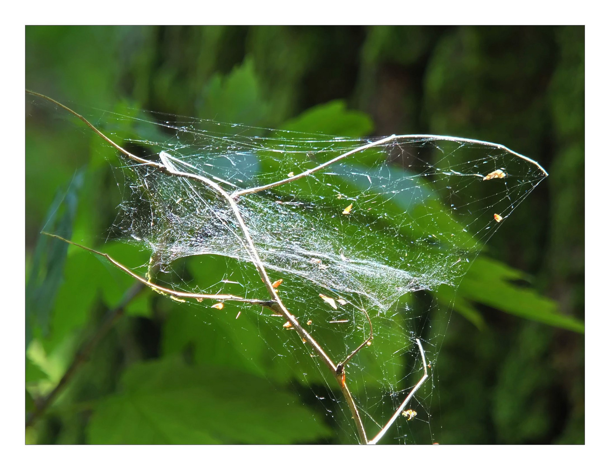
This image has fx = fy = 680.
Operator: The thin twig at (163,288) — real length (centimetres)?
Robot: approx. 7.5 cm
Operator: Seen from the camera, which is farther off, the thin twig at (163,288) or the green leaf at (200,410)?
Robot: the green leaf
